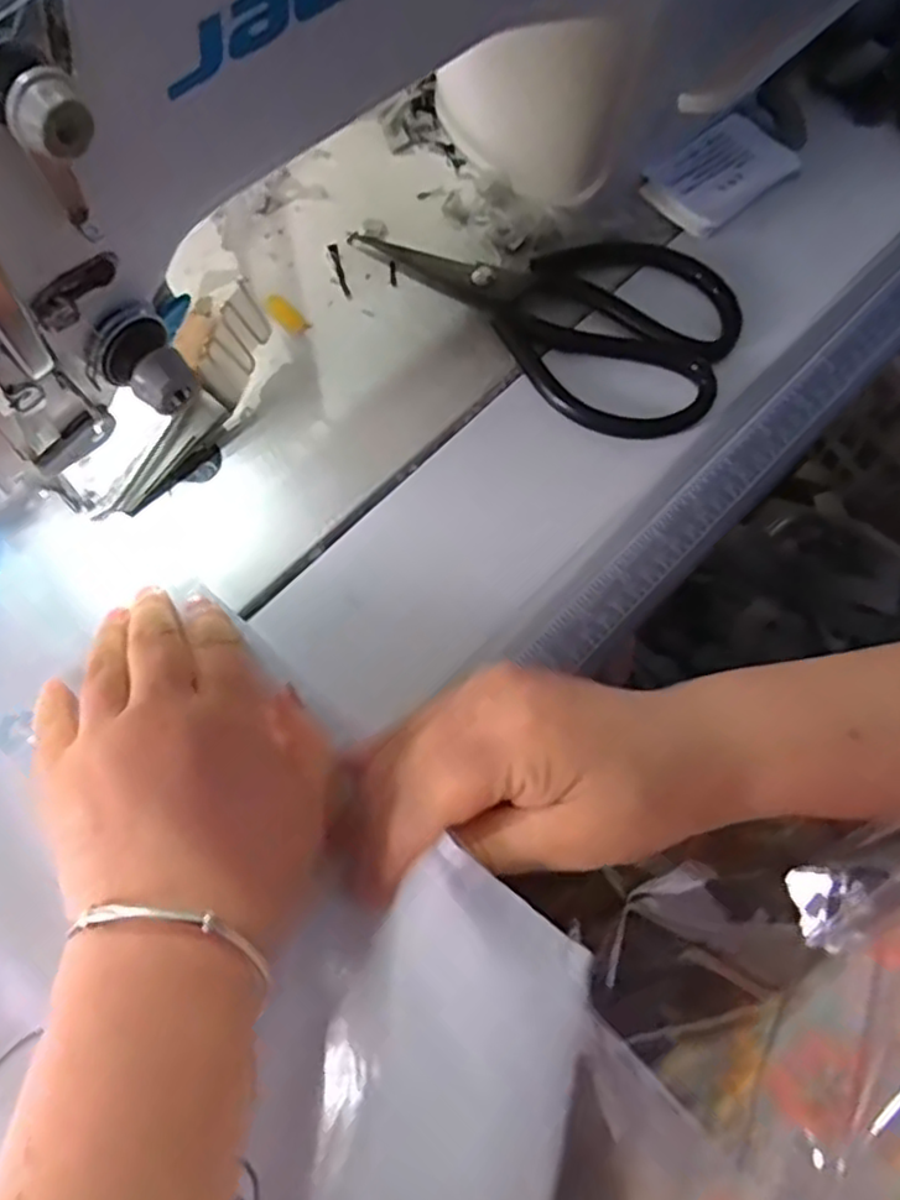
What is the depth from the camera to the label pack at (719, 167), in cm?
40.3
